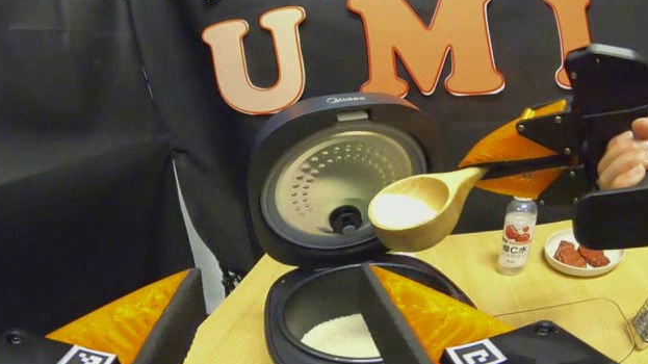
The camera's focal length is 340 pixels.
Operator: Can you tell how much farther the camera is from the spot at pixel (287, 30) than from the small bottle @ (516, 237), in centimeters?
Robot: 24.1
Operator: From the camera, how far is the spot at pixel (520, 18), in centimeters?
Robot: 59.3
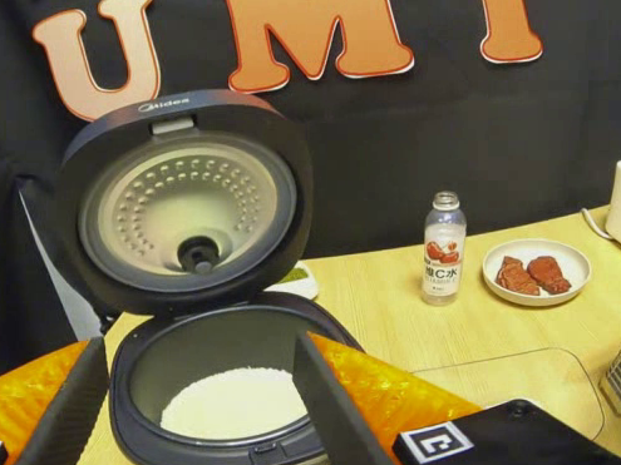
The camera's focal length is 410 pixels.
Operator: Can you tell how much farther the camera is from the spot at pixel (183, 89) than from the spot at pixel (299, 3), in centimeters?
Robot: 10.0
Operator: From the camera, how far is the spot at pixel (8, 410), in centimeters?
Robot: 7.5
